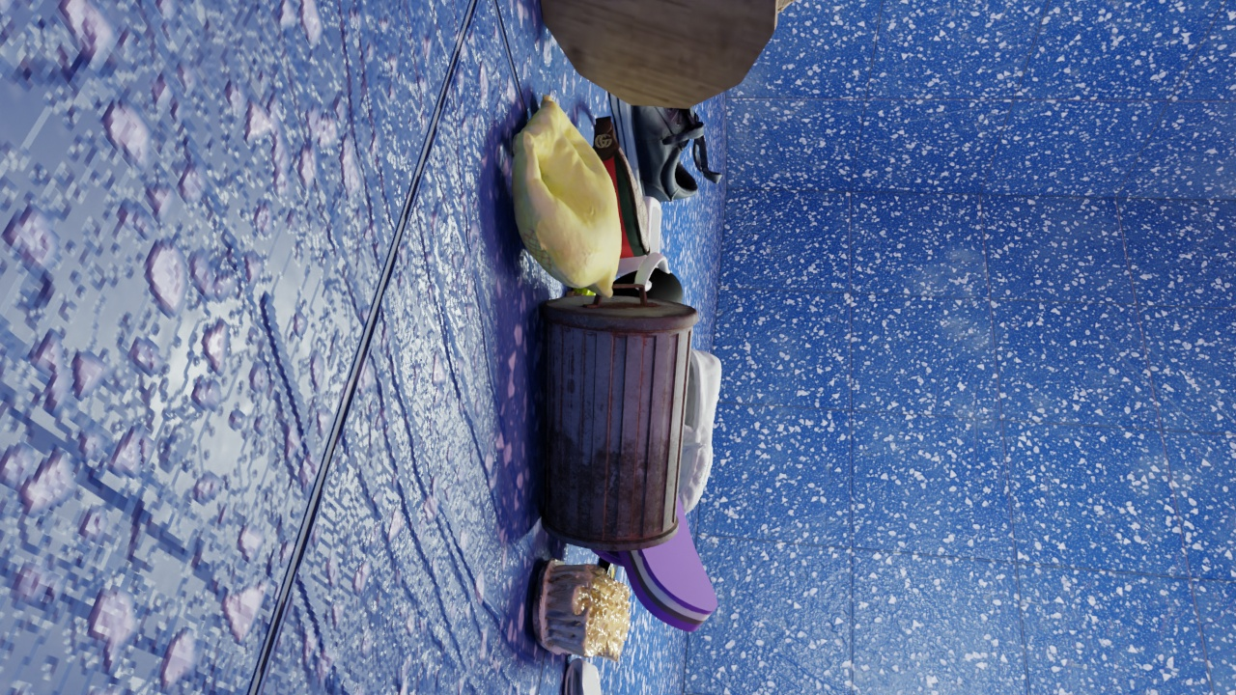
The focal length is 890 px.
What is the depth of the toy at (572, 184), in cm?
68.1
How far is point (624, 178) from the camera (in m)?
0.883
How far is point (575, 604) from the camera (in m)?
0.841
